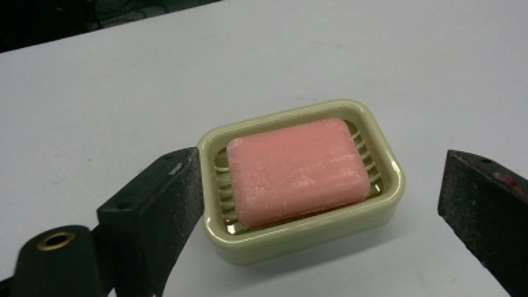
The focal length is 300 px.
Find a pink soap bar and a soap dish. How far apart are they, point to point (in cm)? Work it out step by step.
Pink soap bar: pixel (296, 167), depth ≈ 17.1 cm
Soap dish: pixel (245, 246), depth ≈ 16.4 cm
Offset in the image plane ≈ 5.2 cm
Depth offset = 17.1 − 16.4 = 0.7 cm
Straight-line distance = √(offset in the image plane² + depth offset²) = √(5.2² + 0.7²) = 5.2 cm
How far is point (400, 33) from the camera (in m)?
0.304
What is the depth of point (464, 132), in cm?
23.6
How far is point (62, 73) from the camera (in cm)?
28.4
